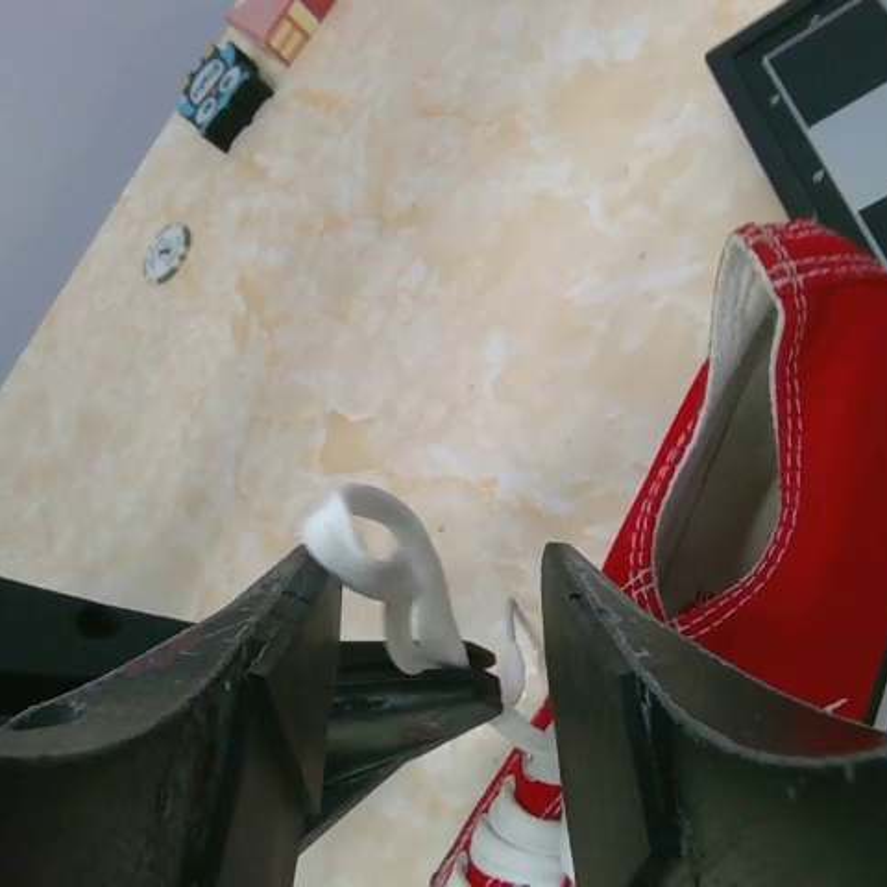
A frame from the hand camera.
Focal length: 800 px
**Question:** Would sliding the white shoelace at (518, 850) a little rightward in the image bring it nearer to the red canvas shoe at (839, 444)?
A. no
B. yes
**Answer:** B

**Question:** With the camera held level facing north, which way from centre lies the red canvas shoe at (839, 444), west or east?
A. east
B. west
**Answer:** A

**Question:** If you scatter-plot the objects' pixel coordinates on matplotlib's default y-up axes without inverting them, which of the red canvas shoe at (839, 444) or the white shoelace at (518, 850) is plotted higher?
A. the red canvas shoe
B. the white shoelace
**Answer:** B

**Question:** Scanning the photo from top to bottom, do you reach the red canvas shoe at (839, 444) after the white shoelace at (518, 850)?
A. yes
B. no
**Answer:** B

